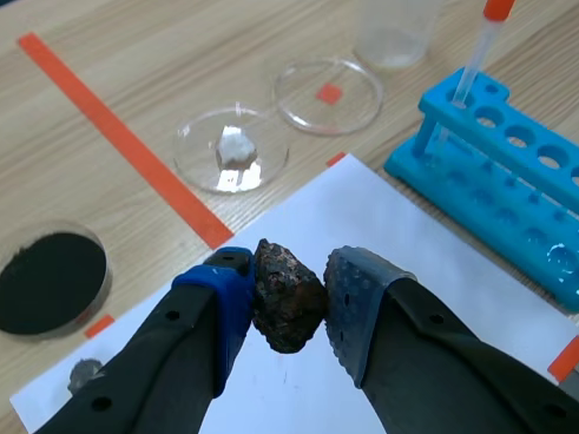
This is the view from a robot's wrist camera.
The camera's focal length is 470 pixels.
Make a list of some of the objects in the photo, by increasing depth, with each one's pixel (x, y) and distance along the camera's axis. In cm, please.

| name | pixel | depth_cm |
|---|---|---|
| clear petri dish | [236, 148] | 35.8 |
| clear petri dish | [323, 96] | 40.1 |

